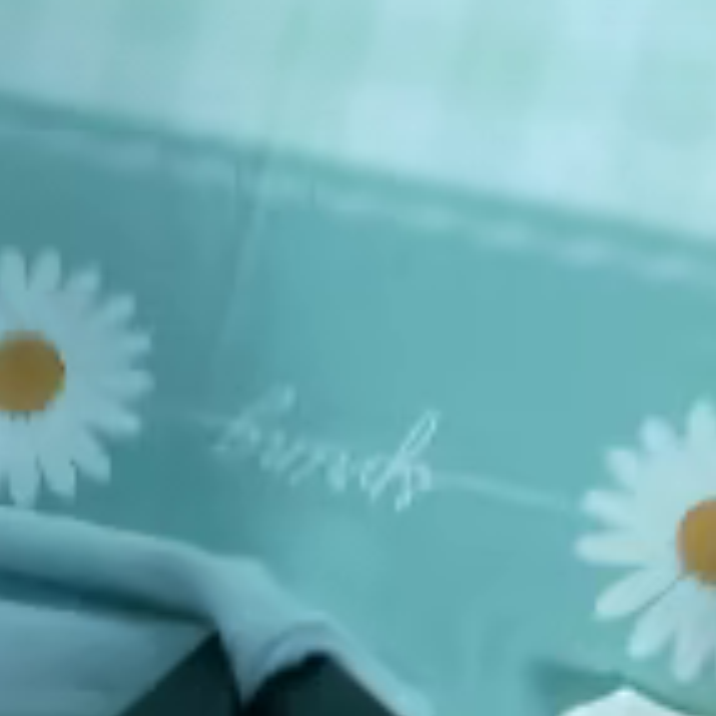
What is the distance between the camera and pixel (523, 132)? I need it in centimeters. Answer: 54.5
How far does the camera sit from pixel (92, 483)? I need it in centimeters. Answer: 51.5
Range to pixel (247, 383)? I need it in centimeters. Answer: 52.3
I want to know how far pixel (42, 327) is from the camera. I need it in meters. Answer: 0.525
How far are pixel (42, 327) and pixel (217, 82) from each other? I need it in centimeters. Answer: 14.3
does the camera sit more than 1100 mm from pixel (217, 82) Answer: No
